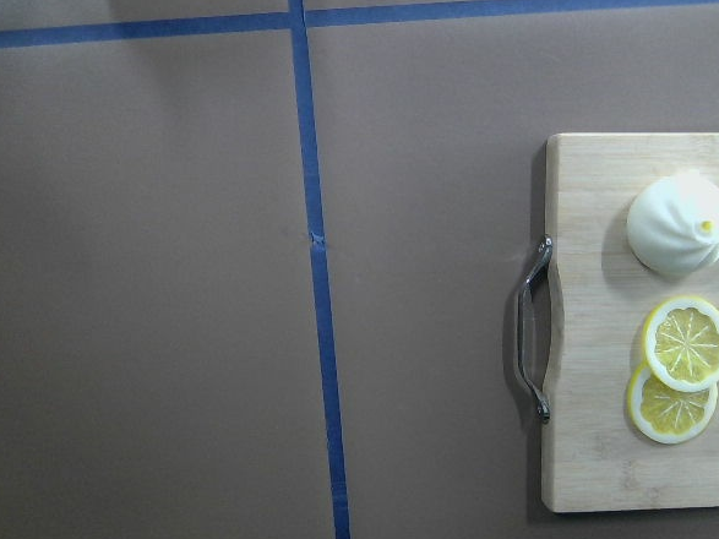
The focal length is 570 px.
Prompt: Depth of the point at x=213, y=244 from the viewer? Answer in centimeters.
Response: 35.5

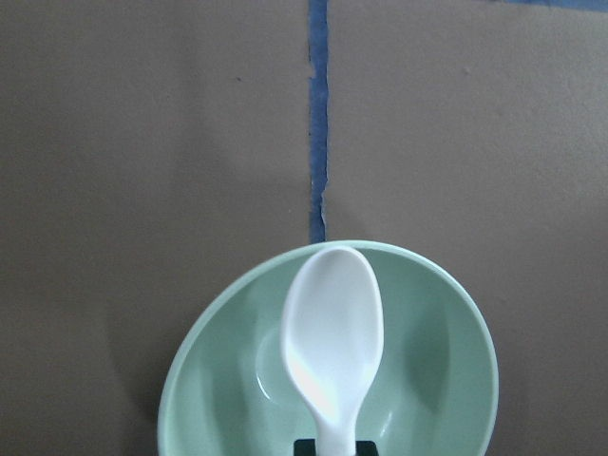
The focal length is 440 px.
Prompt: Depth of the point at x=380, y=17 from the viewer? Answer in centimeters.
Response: 21.3

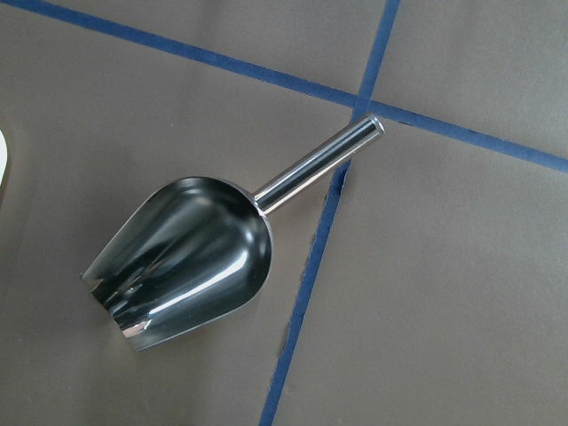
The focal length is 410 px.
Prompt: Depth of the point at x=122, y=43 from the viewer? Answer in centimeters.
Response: 30.6

